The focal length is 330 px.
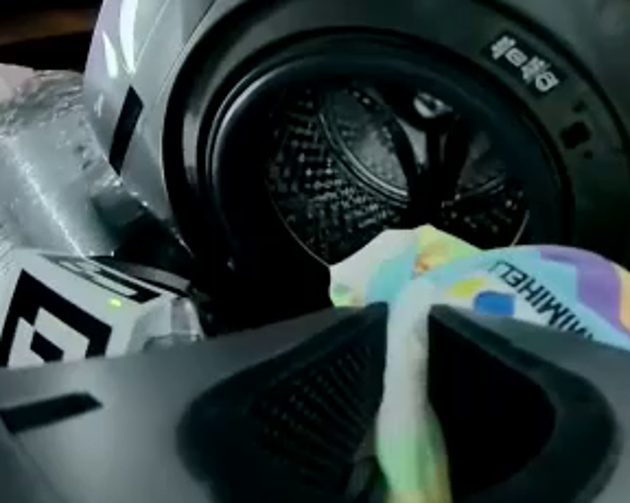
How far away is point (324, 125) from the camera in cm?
72.9

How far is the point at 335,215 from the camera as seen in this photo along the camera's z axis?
0.70m

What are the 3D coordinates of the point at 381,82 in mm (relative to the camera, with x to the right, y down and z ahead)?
(45, -122, 215)

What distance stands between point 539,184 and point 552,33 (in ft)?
0.39

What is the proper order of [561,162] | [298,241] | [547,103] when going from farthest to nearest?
1. [298,241]
2. [561,162]
3. [547,103]

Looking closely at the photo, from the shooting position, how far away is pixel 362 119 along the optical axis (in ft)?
2.27

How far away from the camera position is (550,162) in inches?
7.70

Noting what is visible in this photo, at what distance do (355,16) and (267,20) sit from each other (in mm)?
73

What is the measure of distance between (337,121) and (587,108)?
0.62 m

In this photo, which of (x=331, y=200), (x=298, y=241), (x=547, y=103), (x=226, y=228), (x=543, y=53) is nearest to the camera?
(x=543, y=53)

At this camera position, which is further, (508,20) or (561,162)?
(561,162)

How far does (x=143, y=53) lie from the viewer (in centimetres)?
28.2

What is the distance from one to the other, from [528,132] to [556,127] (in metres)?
0.02

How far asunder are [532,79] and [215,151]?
29.6 cm

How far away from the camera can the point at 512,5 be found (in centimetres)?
13.0

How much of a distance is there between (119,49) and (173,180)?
0.15 metres

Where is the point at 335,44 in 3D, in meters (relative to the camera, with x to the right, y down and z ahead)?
(0.009, -0.146, 0.207)

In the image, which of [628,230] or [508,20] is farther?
[628,230]

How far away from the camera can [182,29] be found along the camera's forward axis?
0.24 metres

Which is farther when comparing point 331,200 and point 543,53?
point 331,200

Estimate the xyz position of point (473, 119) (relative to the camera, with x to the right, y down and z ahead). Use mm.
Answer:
(111, -90, 201)

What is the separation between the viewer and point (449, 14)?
156mm

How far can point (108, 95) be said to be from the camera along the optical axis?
35.9 cm
